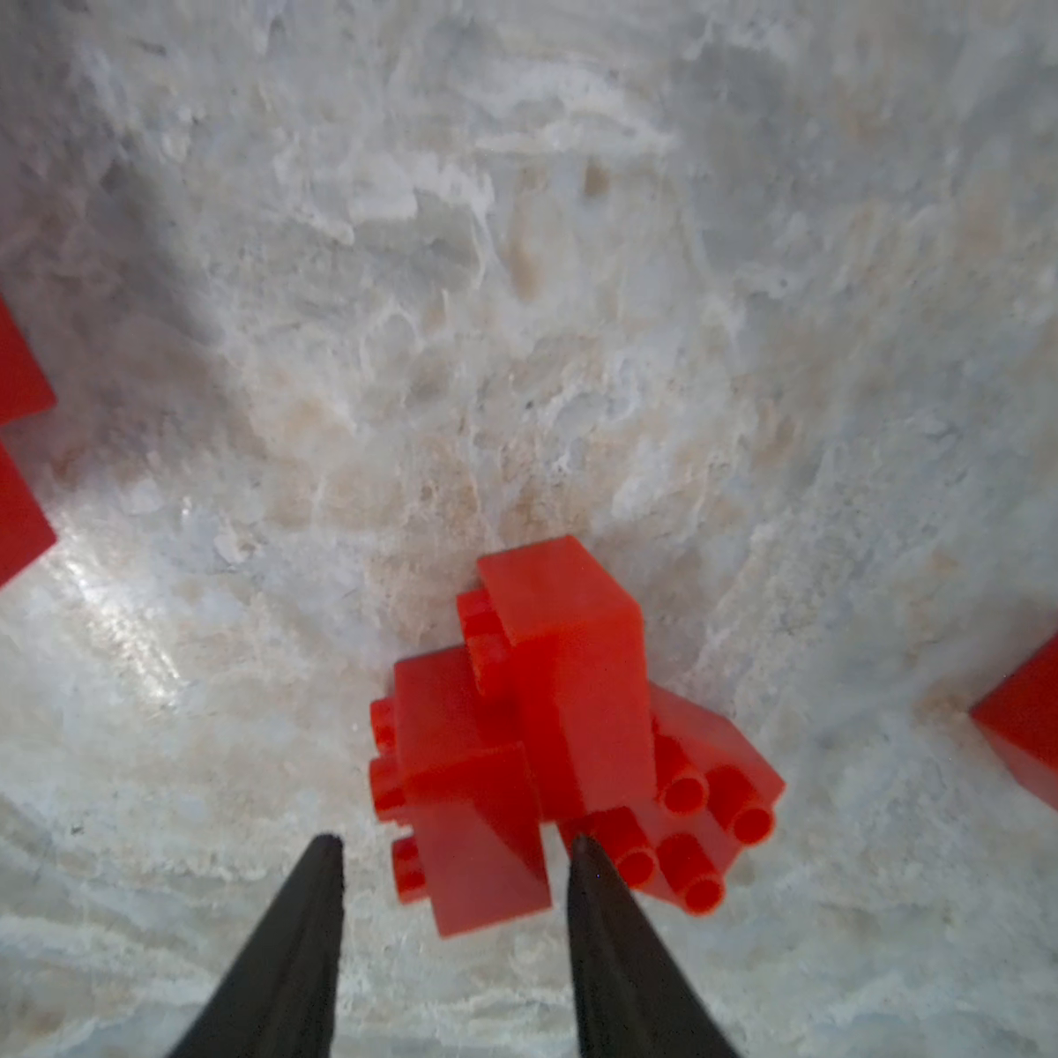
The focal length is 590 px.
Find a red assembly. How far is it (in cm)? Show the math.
Position in the image: (529, 729)
Edge pixels: (400, 897), (655, 686)
Span in pixels = √((655 − 400)² + (897 − 686)²) = 331 px
Real span ≈ 5.2 cm
Distance from the camera = focal length × real span ÷ span in pixels = 590 × 5.2 ÷ 331 = 9.3 cm
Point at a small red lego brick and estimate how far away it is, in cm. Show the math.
Position in the image: (552, 626)
Edge pixels: (491, 698), (644, 655)
Span in pixels = √((644 − 491)² + (698 − 655)²) = 159 px
Real span ≈ 2.3 cm
Distance from the camera = focal length × real span ÷ span in pixels = 590 × 2.3 ÷ 159 = 8.5 cm
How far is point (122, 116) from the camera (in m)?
0.085
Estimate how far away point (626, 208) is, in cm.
9.8
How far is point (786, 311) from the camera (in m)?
0.107
